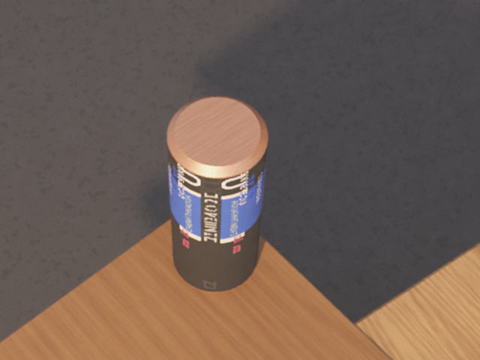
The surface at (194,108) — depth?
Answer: 55.6 centimeters.
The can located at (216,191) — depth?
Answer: 54.7 centimeters.
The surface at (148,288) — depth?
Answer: 64.6 centimeters.
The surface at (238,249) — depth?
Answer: 60.4 centimeters.
